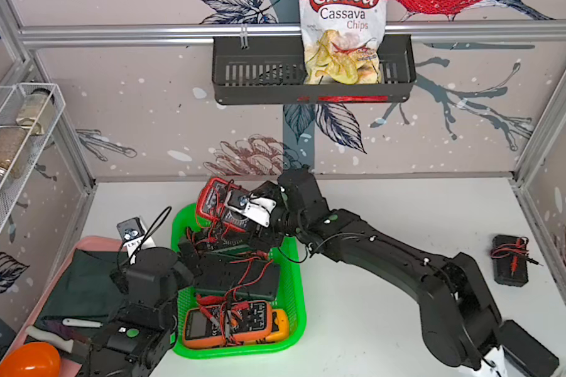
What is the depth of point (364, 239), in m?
0.698
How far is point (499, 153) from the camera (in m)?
1.229
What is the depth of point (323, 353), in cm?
91.8
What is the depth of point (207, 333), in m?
0.869
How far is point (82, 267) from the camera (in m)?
1.034
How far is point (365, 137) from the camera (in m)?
1.217
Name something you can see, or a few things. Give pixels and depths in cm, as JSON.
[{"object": "black face-down multimeter", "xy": [243, 274], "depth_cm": 91.8}, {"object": "small black multimeter", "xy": [509, 252], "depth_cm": 101.8}, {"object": "yellow multimeter", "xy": [279, 332], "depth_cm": 89.3}, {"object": "orange black multimeter", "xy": [233, 322], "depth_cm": 86.5}, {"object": "white wire spice rack", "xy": [18, 119], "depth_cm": 85.2}, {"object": "orange bowl", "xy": [24, 372], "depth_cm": 85.8}]
